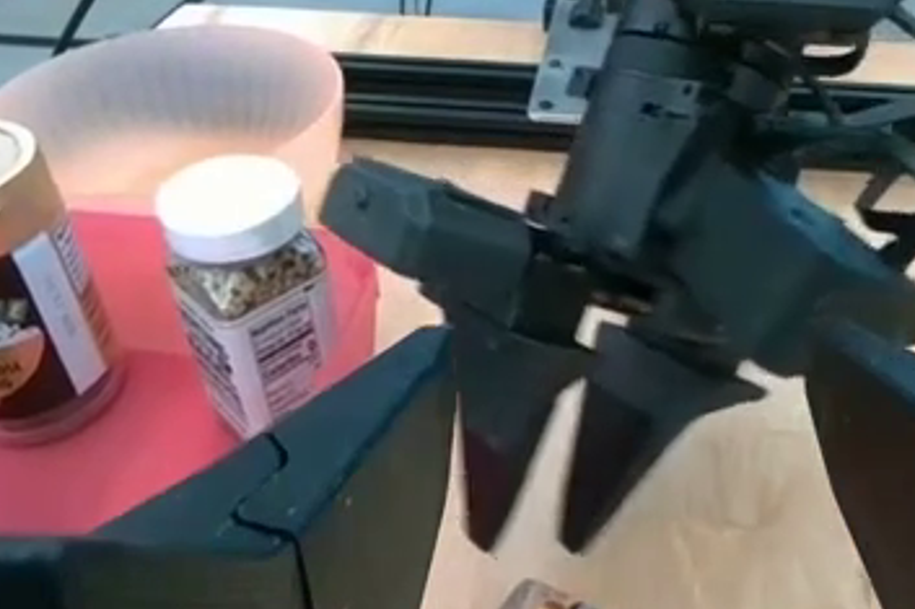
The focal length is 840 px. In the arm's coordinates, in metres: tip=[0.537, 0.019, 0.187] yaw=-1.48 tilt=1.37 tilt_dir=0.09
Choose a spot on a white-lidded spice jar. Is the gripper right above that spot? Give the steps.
White-lidded spice jar: pixel (247, 260)
Going straight down, the gripper lands: below the image
Error right in the image ~ -0.103 m
Error up in the image ~ 0.132 m
Image right, in the arm's axes = (cos(yaw), sin(yaw)) = (cos(-1.48), sin(-1.48)) = (0.091, -0.996)
Image up, in the arm's axes = (-sin(yaw), cos(yaw)) = (0.996, 0.091)
Move = error right * image right + error up * image up = -0.103 * (0.091, -0.996) + 0.132 * (0.996, 0.091) = (0.122, 0.115) m
Goal = tip + move = (0.537, 0.019) + (0.122, 0.115) = (0.659, 0.134) m
Distance to move = sqrt(0.122**2 + 0.115**2) = 0.168 m
Lined up (within 0.02 m)? 0.168 >= 0.02, so no
